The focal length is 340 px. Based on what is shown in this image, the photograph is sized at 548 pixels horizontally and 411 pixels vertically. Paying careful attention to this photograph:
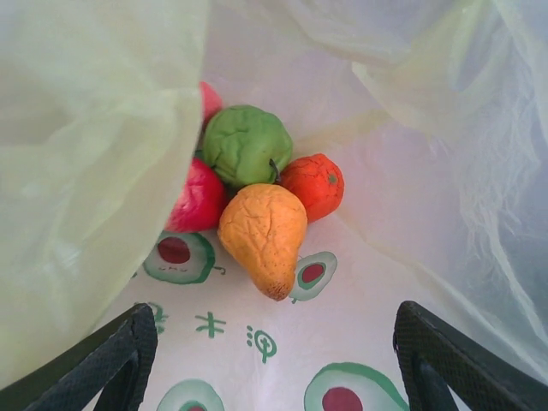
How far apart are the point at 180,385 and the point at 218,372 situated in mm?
28

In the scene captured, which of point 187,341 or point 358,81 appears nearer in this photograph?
point 187,341

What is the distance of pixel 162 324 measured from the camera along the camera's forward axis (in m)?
0.235

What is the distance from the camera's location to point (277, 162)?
0.275 meters

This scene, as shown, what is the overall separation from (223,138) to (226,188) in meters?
0.042

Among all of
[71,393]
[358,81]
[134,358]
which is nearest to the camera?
[71,393]

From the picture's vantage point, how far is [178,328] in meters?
0.239

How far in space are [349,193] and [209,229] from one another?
6.25 inches

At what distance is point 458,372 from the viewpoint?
0.067 meters

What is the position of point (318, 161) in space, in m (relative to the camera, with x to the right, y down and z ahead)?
(0.042, -0.037, 0.295)

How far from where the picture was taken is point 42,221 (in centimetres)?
25.5

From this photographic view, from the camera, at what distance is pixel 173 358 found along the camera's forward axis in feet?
0.755

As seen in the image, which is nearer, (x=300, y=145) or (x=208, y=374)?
(x=208, y=374)

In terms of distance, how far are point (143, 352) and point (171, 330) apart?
0.505 ft

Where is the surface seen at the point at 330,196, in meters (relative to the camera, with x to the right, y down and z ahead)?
(0.051, -0.006, 0.288)

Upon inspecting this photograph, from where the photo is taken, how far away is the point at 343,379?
0.273m

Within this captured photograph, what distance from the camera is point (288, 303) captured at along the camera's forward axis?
280 millimetres

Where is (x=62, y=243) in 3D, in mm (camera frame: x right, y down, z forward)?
(-162, 31, 257)

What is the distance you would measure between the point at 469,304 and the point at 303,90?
290 mm

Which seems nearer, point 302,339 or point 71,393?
point 71,393

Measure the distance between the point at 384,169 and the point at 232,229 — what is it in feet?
0.730

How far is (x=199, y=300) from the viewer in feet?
0.826

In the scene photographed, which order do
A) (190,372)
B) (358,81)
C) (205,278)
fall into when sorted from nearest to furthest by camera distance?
(190,372), (205,278), (358,81)
